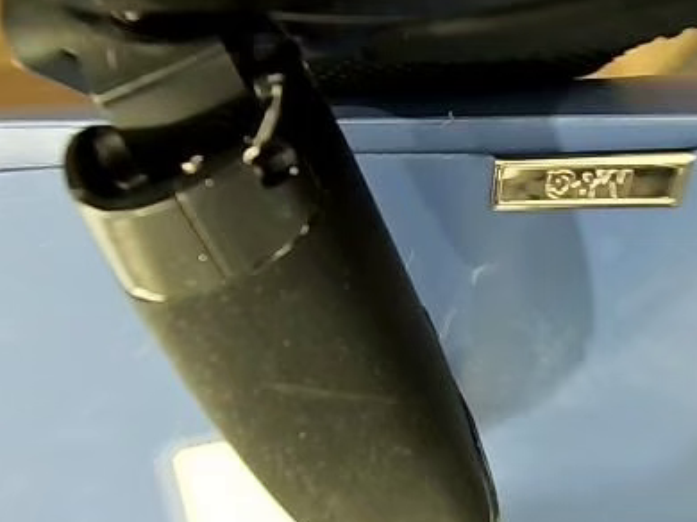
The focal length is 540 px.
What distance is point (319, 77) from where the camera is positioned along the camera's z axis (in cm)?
8.6

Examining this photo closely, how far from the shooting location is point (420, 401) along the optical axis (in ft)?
0.24

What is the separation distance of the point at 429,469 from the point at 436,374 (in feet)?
0.04

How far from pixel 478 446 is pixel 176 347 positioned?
0.169 ft

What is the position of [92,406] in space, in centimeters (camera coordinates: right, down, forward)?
(-5.2, 3.0, 11.8)

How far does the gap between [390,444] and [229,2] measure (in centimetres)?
5.7

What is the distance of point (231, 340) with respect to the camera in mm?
63

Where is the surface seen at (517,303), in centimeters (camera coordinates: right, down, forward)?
(3.9, 1.0, 12.1)

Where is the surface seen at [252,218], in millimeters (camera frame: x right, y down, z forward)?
(-10, -4, 57)

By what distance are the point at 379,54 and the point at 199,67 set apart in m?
0.02

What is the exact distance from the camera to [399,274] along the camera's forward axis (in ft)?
0.23

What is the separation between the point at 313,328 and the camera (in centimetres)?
6.4

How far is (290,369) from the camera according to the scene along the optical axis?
0.215ft

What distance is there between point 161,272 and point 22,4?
33 millimetres

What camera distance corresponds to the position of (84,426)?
120 mm

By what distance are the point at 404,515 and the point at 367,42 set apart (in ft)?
0.22

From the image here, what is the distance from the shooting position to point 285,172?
0.186ft

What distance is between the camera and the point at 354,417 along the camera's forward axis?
7.0 centimetres
